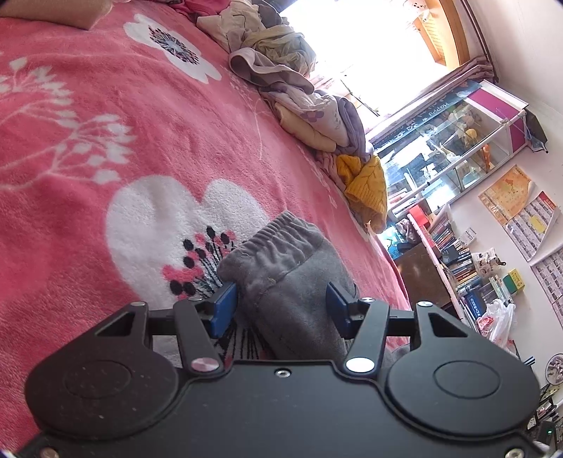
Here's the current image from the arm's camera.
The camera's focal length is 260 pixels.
Query: Laying a cloth over one half of the frame, left or right, which half leaves the yellow garment at (366, 186) covered?
Result: Right.
Query: If you read the photo like a line of Hebrew text, does the yellow garment at (366, 186) come after or before the middle?
Result: Before.
